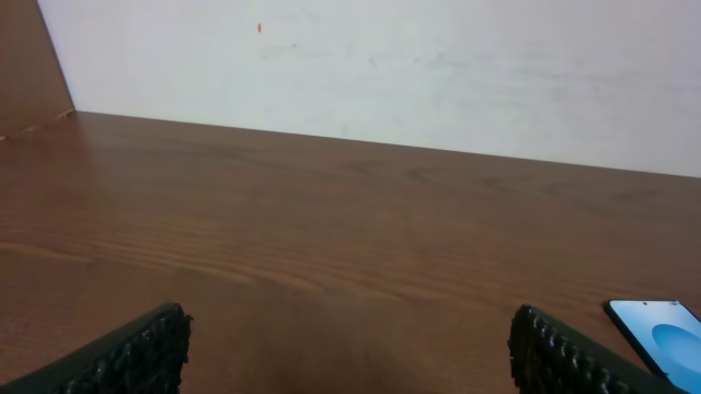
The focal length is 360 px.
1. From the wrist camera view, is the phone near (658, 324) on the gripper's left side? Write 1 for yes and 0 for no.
0
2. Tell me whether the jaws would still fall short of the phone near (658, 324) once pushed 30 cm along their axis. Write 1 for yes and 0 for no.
0
